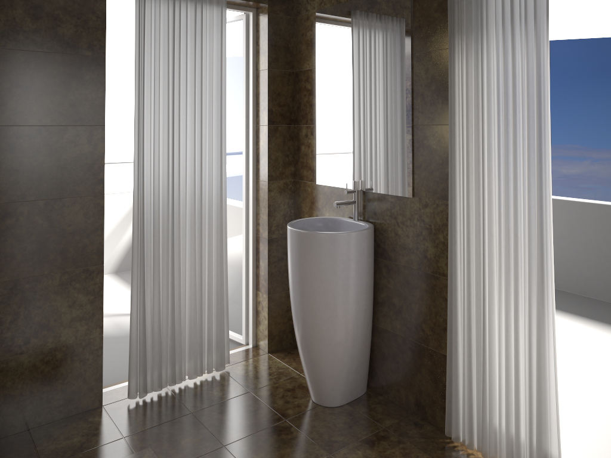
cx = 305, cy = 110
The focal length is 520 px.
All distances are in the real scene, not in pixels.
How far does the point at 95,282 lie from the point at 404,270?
1570 millimetres

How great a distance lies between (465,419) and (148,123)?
207cm

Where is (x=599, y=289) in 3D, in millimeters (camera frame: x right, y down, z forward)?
(2448, 1489, 4287)

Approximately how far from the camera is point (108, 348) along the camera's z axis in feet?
11.0

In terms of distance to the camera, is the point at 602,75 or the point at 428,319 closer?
the point at 428,319

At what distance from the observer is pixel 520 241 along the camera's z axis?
6.90 ft

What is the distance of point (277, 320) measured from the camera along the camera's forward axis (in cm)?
328

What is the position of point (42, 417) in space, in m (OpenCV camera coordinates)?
(-1.25, 1.46, 2.46)

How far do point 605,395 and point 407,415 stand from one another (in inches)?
45.0

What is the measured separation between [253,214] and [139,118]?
1.04 m

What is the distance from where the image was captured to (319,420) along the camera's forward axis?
8.18 feet

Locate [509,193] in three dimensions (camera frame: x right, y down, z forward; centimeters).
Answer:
(84, 34, 212)

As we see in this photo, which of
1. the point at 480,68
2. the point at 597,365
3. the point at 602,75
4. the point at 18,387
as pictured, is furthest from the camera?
the point at 602,75

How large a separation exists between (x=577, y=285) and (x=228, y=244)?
306 centimetres

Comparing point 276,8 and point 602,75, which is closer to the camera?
point 276,8

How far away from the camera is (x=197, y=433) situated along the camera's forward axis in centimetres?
238

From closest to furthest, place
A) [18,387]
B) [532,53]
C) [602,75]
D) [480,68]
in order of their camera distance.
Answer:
1. [532,53]
2. [480,68]
3. [18,387]
4. [602,75]

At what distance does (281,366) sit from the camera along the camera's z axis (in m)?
3.05

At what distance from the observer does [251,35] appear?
133 inches

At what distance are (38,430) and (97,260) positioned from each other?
0.79 meters

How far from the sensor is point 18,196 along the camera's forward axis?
2.42m

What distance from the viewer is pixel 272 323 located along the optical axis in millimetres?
3254
